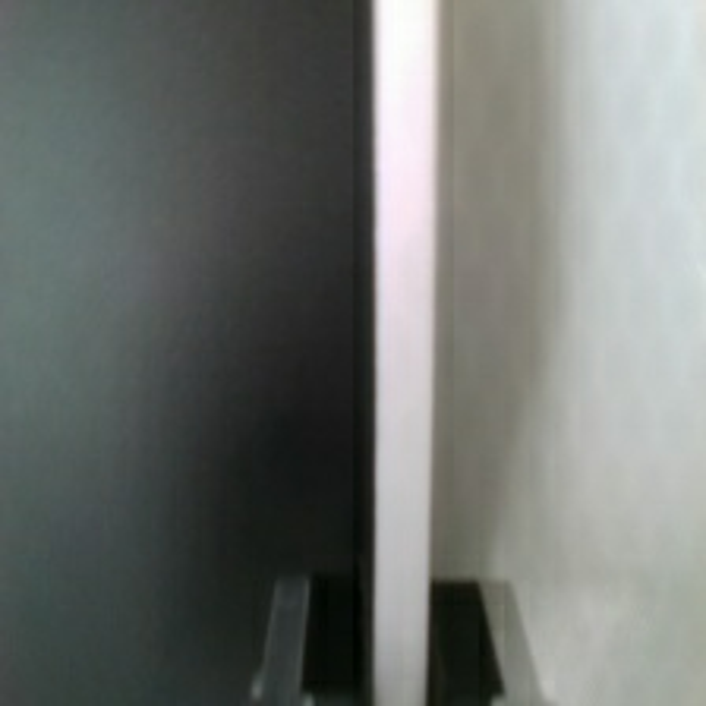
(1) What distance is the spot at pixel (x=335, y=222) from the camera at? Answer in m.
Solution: 0.092m
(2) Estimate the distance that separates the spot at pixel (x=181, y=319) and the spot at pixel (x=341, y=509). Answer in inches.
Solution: 1.5in
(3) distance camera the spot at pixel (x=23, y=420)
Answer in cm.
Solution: 10.1cm
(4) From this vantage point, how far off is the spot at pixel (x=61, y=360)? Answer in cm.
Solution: 9.9cm
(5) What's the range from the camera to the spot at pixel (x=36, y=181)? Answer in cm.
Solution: 9.5cm
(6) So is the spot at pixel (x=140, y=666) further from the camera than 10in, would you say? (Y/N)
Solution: N
